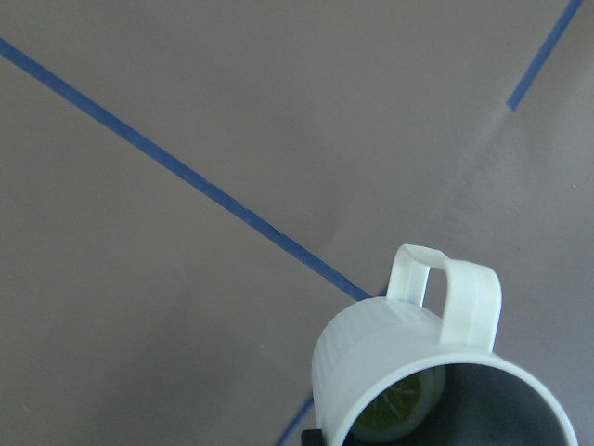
<question>Distance of the spot at (236,394) relative to the spot at (554,283)? I need it in meters. A rough figure will do.</question>
<answer>Somewhere around 0.28 meters.</answer>
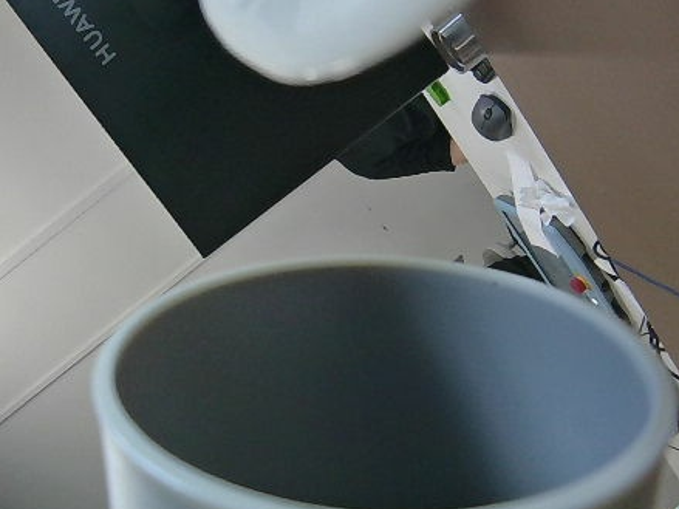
<question>Distance of the spot at (388,67) relative to the spot at (153,401)? I need it in meters. A rough figure will do.</question>
<answer>Somewhere around 0.65 meters.</answer>
